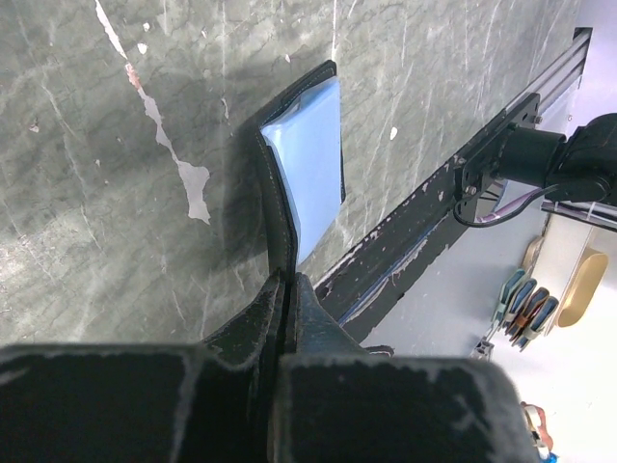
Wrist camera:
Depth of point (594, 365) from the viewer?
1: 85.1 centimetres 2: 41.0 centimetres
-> 1: 85.1 centimetres
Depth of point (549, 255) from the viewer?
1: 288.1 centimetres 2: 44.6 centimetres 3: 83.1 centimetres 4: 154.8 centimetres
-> 3: 83.1 centimetres
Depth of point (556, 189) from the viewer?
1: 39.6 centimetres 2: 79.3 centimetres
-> 1: 39.6 centimetres
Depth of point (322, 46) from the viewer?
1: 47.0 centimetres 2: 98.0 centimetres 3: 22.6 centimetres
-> 3: 22.6 centimetres
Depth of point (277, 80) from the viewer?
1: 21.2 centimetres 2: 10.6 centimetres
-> 1: 21.2 centimetres
